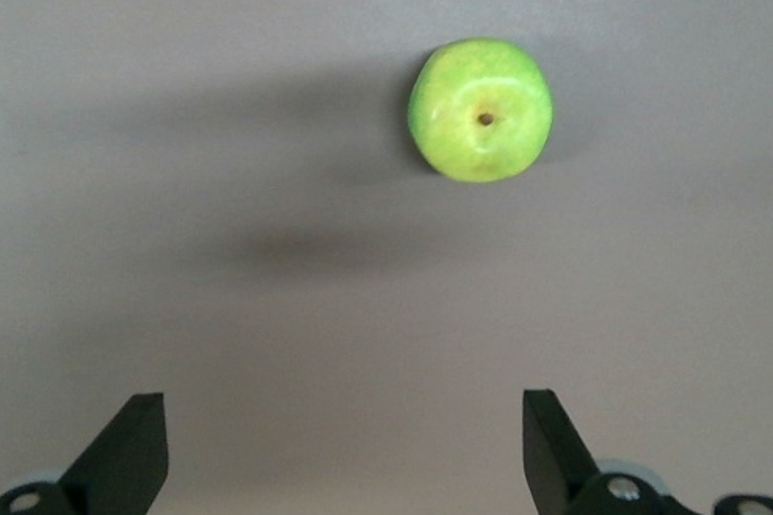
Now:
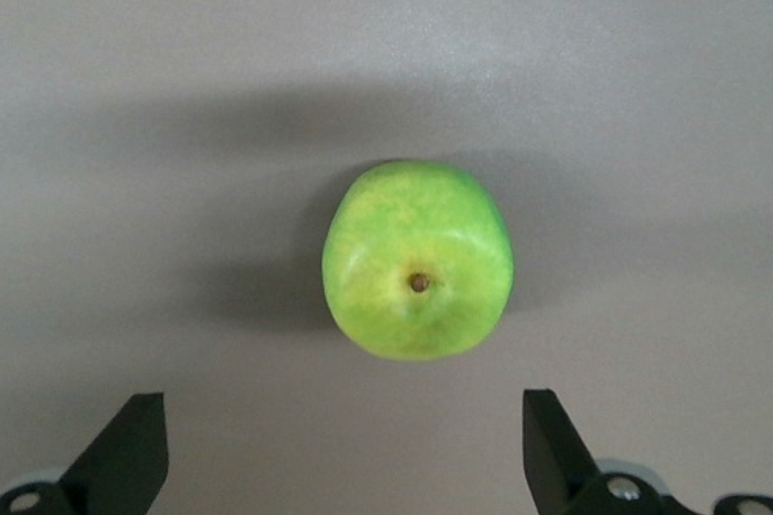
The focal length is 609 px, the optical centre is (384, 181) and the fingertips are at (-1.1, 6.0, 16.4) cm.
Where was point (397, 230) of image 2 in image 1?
[472, 77]
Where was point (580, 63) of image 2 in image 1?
out of view
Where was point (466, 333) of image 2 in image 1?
[521, 155]
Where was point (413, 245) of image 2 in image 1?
[483, 89]
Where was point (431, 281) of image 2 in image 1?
[495, 118]
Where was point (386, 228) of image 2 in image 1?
[464, 76]
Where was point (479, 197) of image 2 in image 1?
[527, 57]
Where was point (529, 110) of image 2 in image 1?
[559, 4]
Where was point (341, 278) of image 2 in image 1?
[430, 115]
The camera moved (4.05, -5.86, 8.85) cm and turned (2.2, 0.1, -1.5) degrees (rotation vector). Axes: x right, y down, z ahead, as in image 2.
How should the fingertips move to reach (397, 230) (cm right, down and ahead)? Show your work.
Same point in image 1: (472, 77)
Lens distortion: small
Corrected for the turn = (472, 77) rotated by (-2.2, -0.1, 1.5) degrees = (473, 103)
Parallax in y = 103 - 230 = -127 px
Pixels from centre = 103 - 181 = -78 px
Depth = (focal length · move down - pixels from centre · move ahead) / parallax = (609 · (-5.86) - (-78) · 8.85) / (-127) = (-3568.74 - (-690.3)) / (-127) = -2878.44 / (-127) = 22.7 cm
Right of the camera = (x - centre x) · depth / focal length = (397 - 384) · 22.7 / 609 = 0.5 cm
Down from the camera = (y - centre y) · depth / focal length = (230 - 181) · 22.7 / 609 = 1.8 cm
Offset = (right, down, depth) - fingertips = (0.5, 1.8, 22.7) - (-1.1, 6.0, 16.4) = (1.6, -4.2, 6.3) cm
Is that point where the fingertips would close? no
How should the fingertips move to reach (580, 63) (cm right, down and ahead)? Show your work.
Same point in image 1: out of view, so can't triangulate
Estimated depth ≈ 27.9 cm
Right of the camera = (x - centre x) · depth / focal length = (580 - 384) · 27.9 / 609 = 9.0 cm
Down from the camera = (y - centre y) · depth / focal length = (63 - 181) · 27.9 / 609 = -5.4 cm
Offset = (right, down, depth) - fingertips = (9.0, -5.4, 27.9) - (-1.1, 6.0, 16.4) = (10.1, -11.4, 11.5) cm
Is that point where the fingertips would close? no
